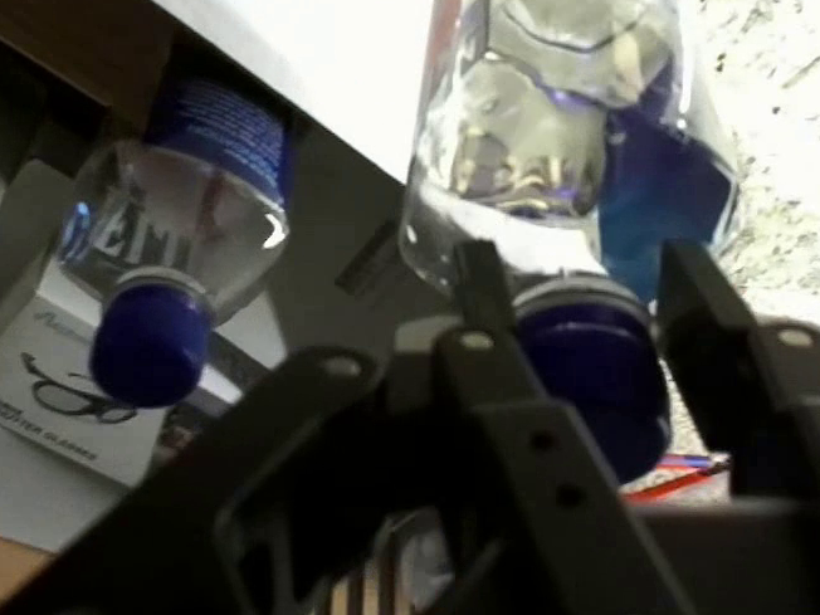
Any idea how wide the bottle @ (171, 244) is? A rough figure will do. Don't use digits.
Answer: Sixty-seven millimetres.
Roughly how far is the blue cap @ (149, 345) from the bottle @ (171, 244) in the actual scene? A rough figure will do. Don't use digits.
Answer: Thirty-seven millimetres.
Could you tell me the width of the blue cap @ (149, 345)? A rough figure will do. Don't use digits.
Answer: Thirty millimetres.
